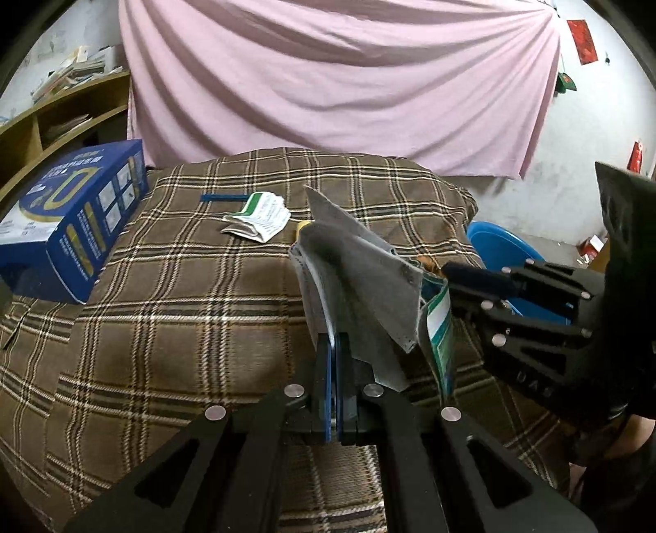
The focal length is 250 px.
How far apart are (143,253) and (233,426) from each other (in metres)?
0.187

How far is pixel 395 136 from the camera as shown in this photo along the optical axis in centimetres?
83.5

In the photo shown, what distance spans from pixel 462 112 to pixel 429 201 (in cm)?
85.6

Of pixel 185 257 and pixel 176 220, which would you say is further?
pixel 176 220

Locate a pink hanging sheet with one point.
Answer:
(328, 82)

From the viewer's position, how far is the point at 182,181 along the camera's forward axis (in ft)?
0.846

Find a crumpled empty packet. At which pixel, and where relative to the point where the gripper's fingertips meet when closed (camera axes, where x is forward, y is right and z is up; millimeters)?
(360, 278), offset (-5, 16, 34)

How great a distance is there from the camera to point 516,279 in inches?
5.23

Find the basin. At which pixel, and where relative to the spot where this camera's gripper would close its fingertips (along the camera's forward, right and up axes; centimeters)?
(500, 245), offset (28.7, 34.5, 9.6)

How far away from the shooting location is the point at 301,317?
154 mm

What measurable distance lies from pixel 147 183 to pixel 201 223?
0.127 metres

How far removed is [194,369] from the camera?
122 mm

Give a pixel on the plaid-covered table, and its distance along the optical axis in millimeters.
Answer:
(184, 308), 147 millimeters

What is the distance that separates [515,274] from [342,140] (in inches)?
33.52

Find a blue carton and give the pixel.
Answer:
[74, 221]

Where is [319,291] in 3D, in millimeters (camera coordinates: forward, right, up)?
(124, -5, -7)

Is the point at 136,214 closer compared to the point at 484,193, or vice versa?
the point at 136,214

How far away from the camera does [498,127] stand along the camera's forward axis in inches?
30.93

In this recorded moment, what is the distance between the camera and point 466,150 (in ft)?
2.884

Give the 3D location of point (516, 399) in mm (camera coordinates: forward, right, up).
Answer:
(124, 132, -87)

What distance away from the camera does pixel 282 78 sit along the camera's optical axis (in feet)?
2.084
